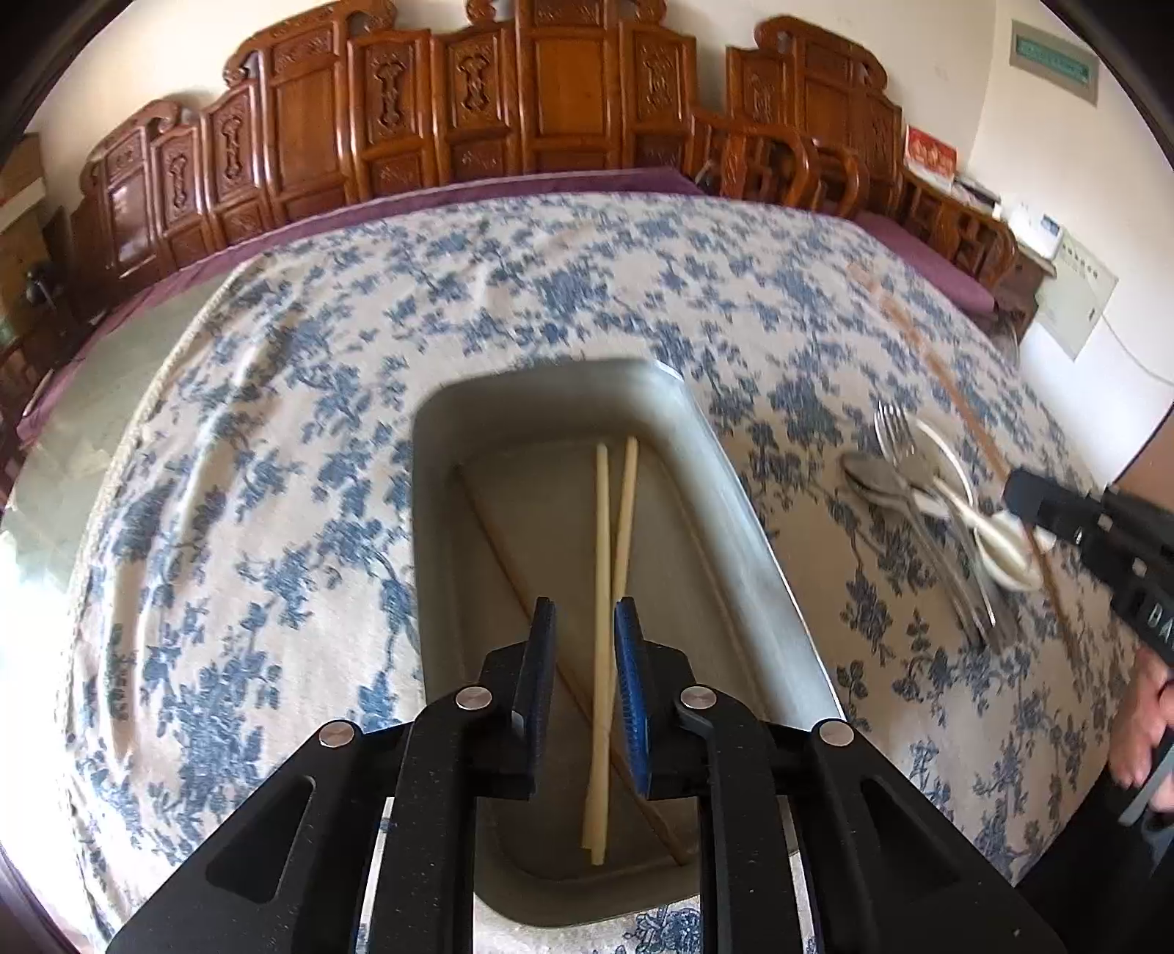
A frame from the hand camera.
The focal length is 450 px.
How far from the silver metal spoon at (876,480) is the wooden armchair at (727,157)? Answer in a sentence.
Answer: Measured point to point, the wooden armchair at (727,157) and the silver metal spoon at (876,480) are 38.4 in apart.
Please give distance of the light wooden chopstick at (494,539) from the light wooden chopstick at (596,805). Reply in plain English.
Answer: Straight-line distance, the light wooden chopstick at (494,539) to the light wooden chopstick at (596,805): 5.0 in.
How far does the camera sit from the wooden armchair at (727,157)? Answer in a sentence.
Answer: The picture puts the wooden armchair at (727,157) at a depth of 31.1 in.
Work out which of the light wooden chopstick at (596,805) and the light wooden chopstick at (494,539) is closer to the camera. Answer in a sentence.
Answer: Of the light wooden chopstick at (596,805) and the light wooden chopstick at (494,539), nearest the camera position is the light wooden chopstick at (596,805).
